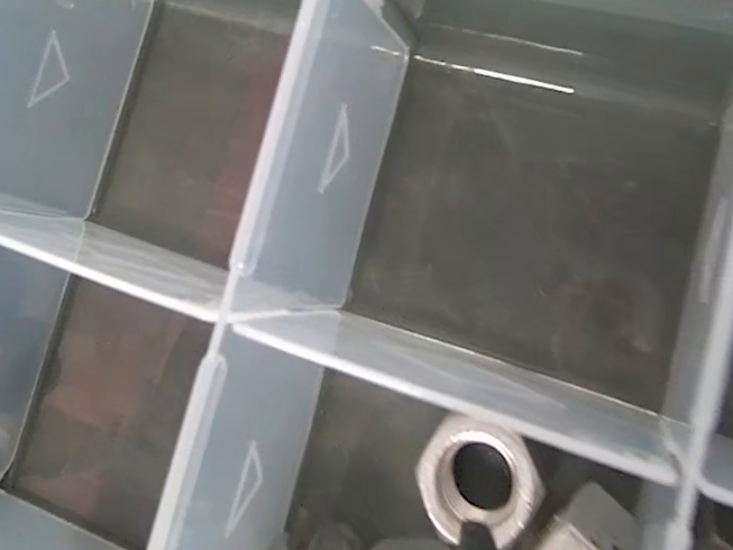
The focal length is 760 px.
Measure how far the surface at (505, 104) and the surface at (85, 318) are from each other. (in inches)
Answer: About 4.6 in apart.
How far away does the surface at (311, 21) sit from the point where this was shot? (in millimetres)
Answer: I'd estimate 124 mm.
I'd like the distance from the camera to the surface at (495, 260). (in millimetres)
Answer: Close to 169 mm.
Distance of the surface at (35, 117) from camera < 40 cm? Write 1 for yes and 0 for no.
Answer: 1
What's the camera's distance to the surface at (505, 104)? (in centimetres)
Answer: About 16.8 cm from the camera.
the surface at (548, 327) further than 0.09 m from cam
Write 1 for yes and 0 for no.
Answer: 1
